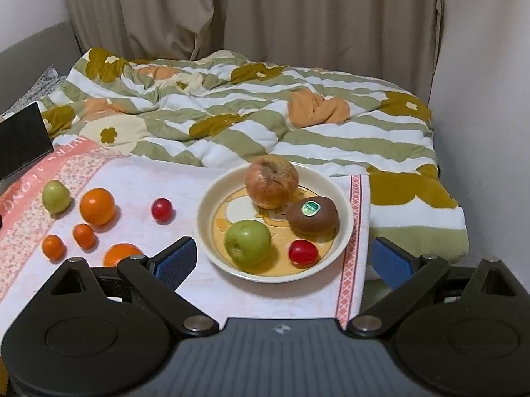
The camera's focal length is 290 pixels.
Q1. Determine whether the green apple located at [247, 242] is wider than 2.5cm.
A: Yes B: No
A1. A

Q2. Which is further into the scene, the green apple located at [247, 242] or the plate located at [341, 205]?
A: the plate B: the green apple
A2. A

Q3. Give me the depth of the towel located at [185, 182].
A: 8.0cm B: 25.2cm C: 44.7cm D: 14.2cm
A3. C

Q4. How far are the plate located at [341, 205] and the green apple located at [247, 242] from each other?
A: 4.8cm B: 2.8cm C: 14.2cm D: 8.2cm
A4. C

